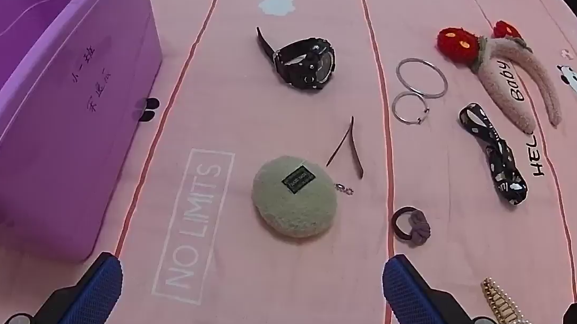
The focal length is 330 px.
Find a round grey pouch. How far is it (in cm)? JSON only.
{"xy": [294, 201], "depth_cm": 26.3}
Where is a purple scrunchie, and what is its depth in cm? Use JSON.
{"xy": [411, 225], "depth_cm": 27.7}
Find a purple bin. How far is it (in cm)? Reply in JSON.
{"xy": [3, 107], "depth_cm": 14.2}
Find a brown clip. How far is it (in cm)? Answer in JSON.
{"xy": [358, 163], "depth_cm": 31.7}
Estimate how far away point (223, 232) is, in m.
0.291
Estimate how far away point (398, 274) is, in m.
0.099
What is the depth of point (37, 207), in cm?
19.8
